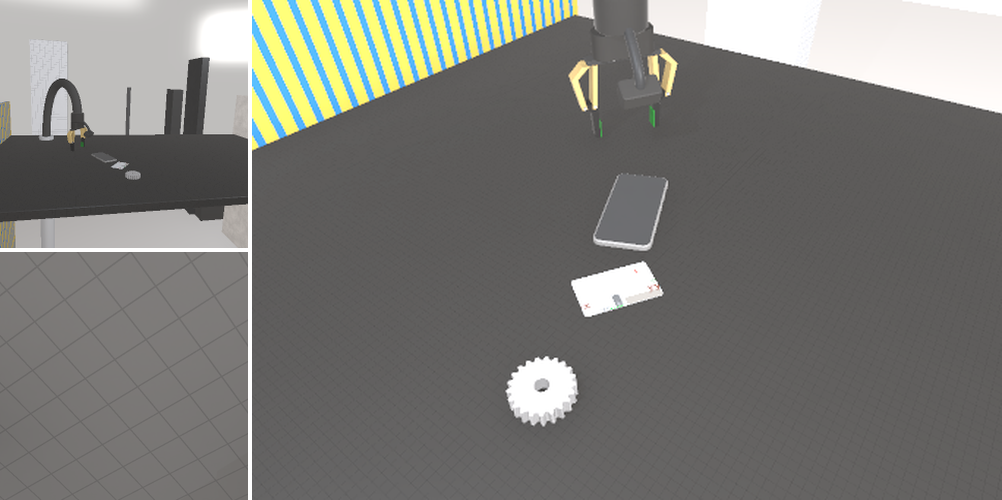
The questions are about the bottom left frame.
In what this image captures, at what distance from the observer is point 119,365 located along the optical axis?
9.8 centimetres

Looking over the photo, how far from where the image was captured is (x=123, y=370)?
9.8 centimetres

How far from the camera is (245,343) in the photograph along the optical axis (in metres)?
0.093

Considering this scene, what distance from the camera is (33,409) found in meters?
0.105

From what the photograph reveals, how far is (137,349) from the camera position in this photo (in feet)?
0.313

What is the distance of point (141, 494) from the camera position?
11.6 cm

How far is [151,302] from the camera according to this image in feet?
0.295

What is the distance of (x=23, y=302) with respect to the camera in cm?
9.2

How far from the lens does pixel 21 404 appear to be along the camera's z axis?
10.5cm
